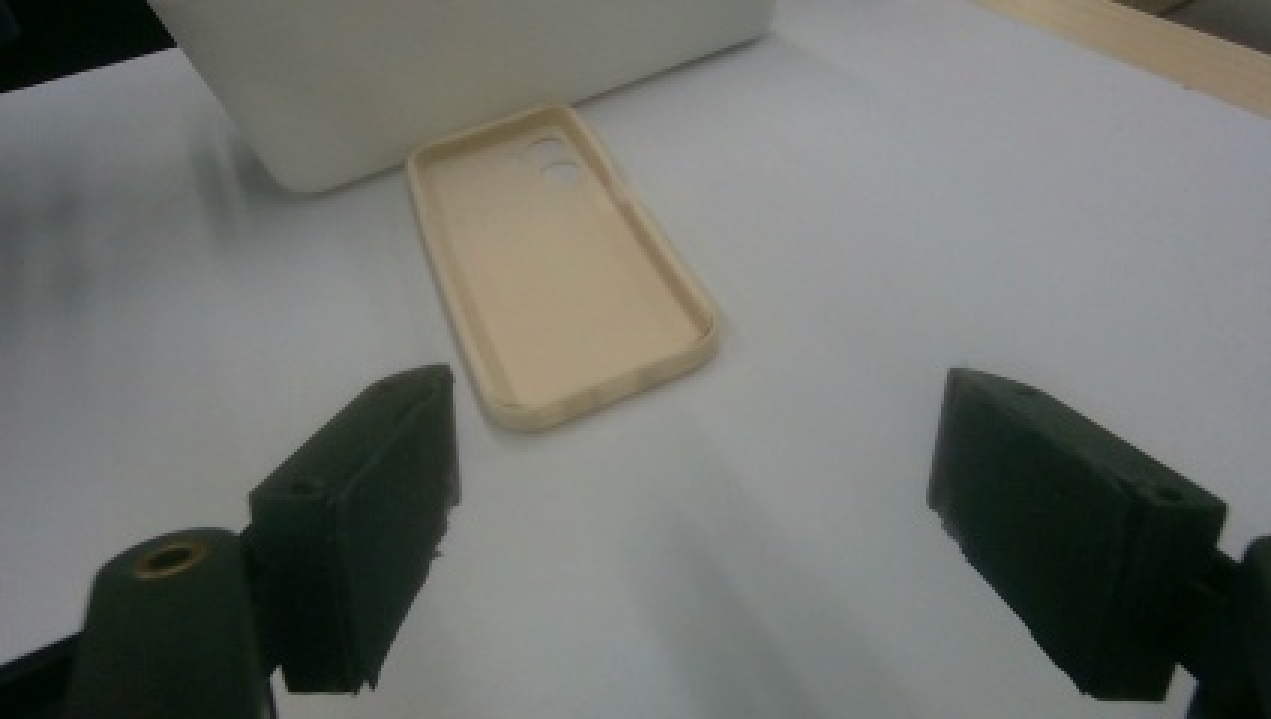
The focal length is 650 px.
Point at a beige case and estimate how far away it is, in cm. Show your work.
Location: (580, 307)
Endpoints: (447, 301), (655, 224)
Apparent size = sqrt((655 - 447)**2 + (301 - 224)**2) = 222 px
True size ~ 8.4 cm
Distance = focal length * true size / apparent size = 650 * 8.4 / 222 = 24.6 cm
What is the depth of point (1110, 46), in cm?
34.7
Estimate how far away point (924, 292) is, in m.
0.226
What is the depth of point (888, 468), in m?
0.187
